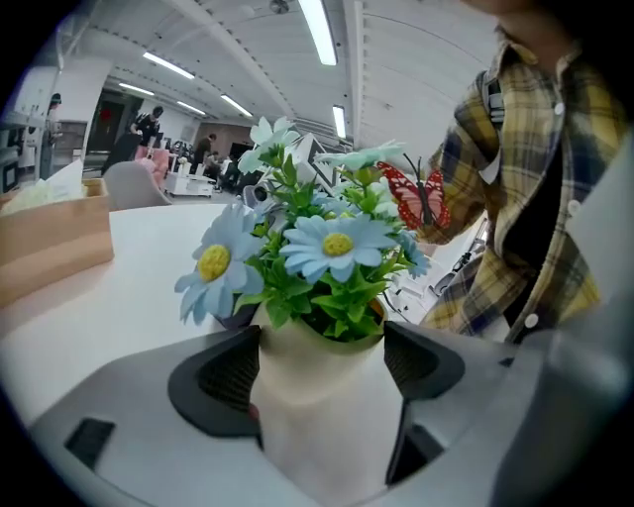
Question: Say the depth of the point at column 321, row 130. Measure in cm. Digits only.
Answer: 349.6

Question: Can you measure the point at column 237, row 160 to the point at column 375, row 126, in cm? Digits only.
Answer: 400.4

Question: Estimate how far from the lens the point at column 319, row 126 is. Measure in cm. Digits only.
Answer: 339.3

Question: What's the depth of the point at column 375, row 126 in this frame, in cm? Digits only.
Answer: 254.2

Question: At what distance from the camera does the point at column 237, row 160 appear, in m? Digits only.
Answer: 3.888

